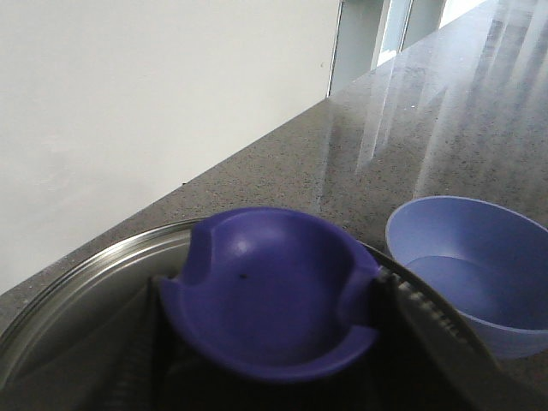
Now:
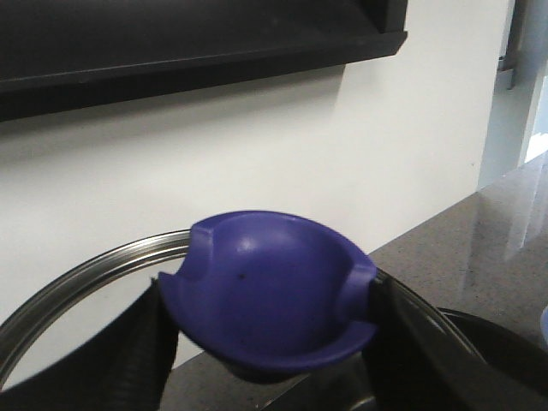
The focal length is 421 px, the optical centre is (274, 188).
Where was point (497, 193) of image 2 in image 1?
[347, 98]
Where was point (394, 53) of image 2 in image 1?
out of view
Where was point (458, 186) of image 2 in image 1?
[307, 91]
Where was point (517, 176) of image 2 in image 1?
[368, 81]
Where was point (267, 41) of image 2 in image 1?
out of view
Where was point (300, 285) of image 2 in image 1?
moved
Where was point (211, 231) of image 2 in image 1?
moved
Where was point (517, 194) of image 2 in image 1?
[366, 99]
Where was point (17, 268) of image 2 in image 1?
out of view
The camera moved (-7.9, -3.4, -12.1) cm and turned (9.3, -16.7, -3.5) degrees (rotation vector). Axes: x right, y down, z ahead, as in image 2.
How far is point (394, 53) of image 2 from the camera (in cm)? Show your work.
Same point in image 1: out of view, so can't triangulate
Estimated depth ≈ 43.7 cm
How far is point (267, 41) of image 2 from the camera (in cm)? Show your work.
Same point in image 1: out of view, so can't triangulate
Estimated depth ≈ 33.2 cm
